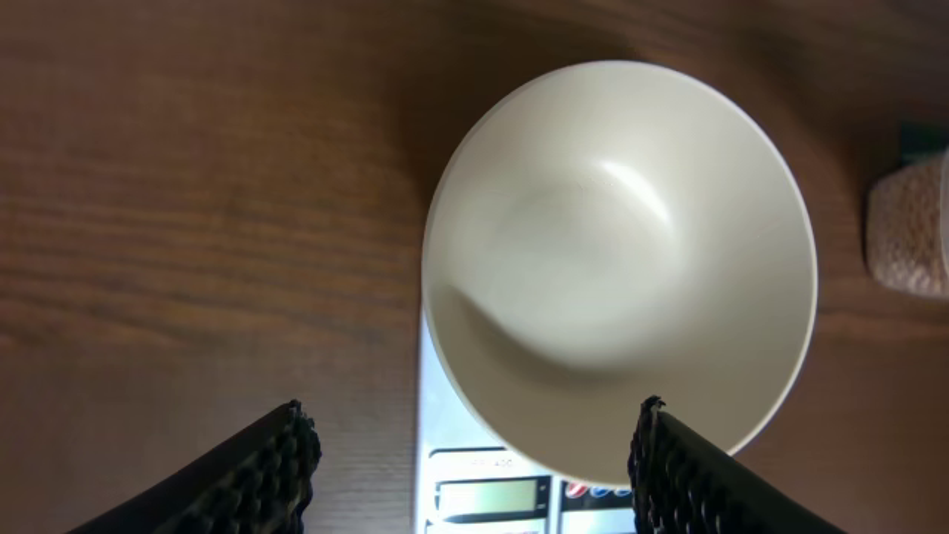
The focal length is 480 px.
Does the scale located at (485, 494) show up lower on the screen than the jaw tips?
Yes.

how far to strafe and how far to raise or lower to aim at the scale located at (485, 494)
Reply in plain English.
Slide 0.4 centimetres right and 14.9 centimetres down.

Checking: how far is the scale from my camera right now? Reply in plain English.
Looks like 25.5 centimetres.

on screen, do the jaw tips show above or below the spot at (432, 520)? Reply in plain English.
The jaw tips appear above the spot at (432, 520) in the picture.

